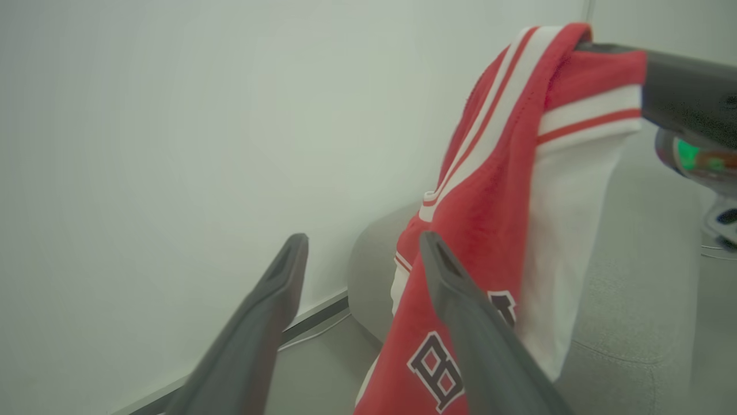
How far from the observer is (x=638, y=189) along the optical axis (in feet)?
2.189

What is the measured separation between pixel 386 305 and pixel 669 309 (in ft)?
1.394

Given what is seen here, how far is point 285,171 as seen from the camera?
0.608 m

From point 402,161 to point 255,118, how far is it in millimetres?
446

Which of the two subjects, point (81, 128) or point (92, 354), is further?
point (92, 354)

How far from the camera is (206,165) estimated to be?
0.501 m

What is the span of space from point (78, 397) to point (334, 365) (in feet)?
1.658

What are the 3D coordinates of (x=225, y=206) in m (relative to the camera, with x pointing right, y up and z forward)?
(-0.289, 0.029, 0.549)

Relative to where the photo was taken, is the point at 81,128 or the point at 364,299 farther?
the point at 364,299

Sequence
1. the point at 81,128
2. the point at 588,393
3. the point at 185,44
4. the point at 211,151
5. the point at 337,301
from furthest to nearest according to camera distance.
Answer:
the point at 337,301
the point at 211,151
the point at 185,44
the point at 81,128
the point at 588,393

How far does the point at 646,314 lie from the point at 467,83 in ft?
2.630

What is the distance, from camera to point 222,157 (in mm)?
513

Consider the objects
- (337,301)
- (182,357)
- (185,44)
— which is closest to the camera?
(185,44)

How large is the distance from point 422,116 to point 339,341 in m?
0.691

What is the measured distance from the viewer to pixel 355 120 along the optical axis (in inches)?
26.90

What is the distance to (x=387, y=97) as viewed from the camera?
72.0cm

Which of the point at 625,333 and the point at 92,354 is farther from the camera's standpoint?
the point at 92,354

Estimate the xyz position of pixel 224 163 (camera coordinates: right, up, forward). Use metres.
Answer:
(-0.277, 0.107, 0.520)

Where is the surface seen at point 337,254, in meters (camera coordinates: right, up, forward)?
(-0.097, -0.096, 0.801)

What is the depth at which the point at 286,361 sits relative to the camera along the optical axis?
70.8 cm

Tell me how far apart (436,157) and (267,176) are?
57.5 centimetres

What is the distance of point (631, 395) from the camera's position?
0.301 m

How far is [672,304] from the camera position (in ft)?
1.192
